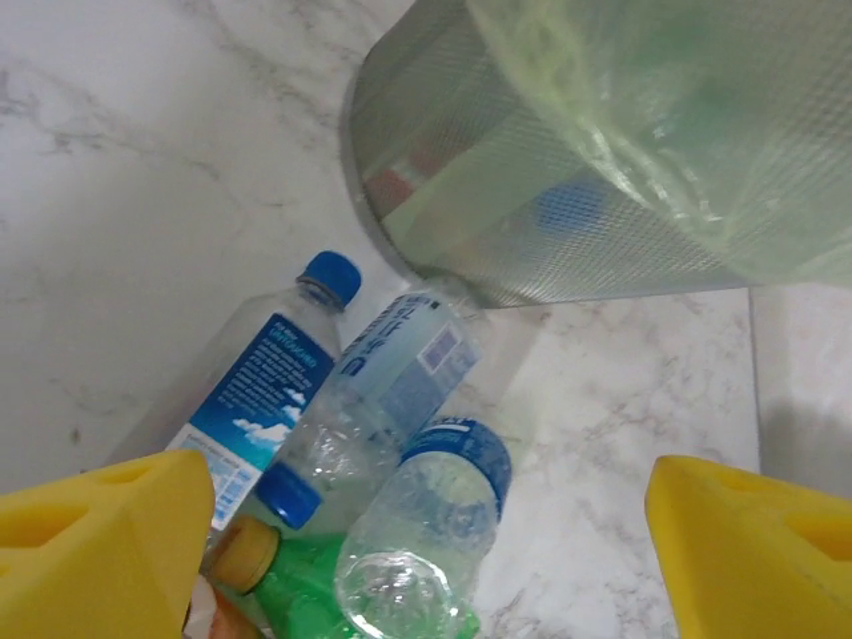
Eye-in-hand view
<question>Suppose a haze effect is added that grows stronger toward the bottom of the picture; which of the blue-capped bottle at <237, 402> or the blue cap at <329, 269> looks hazier?
(A) the blue-capped bottle (B) the blue cap</question>
<answer>A</answer>
<question>Should a hand pushing the blue-capped bottle at <237, 402> toward the gripper rest on its right side, camera's view?
(A) no (B) yes</question>
<answer>A</answer>
